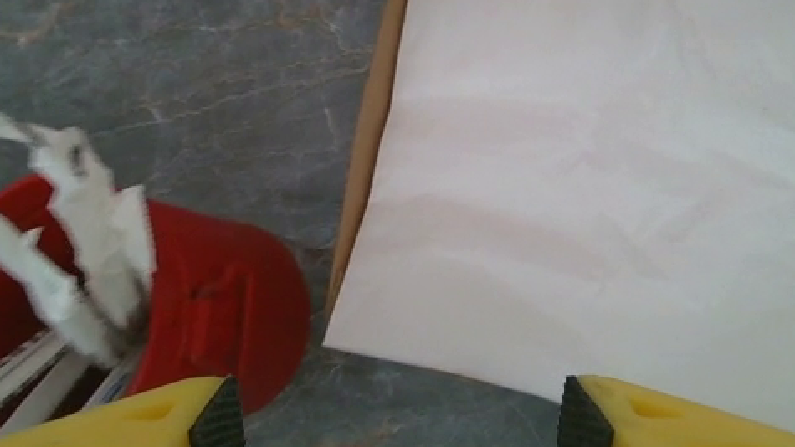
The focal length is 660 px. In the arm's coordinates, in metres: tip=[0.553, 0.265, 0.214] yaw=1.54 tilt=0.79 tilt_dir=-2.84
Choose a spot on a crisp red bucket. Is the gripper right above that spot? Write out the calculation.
Crisp red bucket: at (231, 310)
Where the gripper would land: (525, 370)
Gap right in the image ≈ -0.097 m
Gap up in the image ≈ 0.020 m
Image right, in the arm's axes = (cos(yaw), sin(yaw)) = (cos(1.54), sin(1.54)) = (0.031, 1.000)
Image up, in the arm's axes = (-sin(yaw), cos(yaw)) = (-1.000, 0.031)
Move = gap right · image right + gap up · image up = -0.097 · (0.031, 1.000) + 0.020 · (-1.000, 0.031) = (-0.023, -0.096) m
New position = tip + move = (0.553, 0.265) + (-0.023, -0.096) = (0.530, 0.169) m
Distance to move = √((-0.023)² + (-0.096)²) = 0.099 m
Lined up (within 0.02 m)? 0.099 ≥ 0.02, so no
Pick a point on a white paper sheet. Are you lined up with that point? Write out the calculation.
White paper sheet: at (651, 164)
Where the gripper would land: (525, 370)
Gap right in the image ≈ 0.048 m
Gap up in the image ≈ 0.071 m
Image right, in the arm's axes = (cos(yaw), sin(yaw)) = (cos(1.54), sin(1.54)) = (0.031, 1.000)
Image up, in the arm's axes = (-sin(yaw), cos(yaw)) = (-1.000, 0.031)
Move = gap right · image right + gap up · image up = 0.048 · (0.031, 1.000) + 0.071 · (-1.000, 0.031) = (-0.070, 0.050) m
New position = tip + move = (0.553, 0.265) + (-0.070, 0.050) = (0.483, 0.315) m
Distance to move = √((-0.070)² + 0.050²) = 0.086 m
Lined up (within 0.02 m)? 0.086 ≥ 0.02, so no
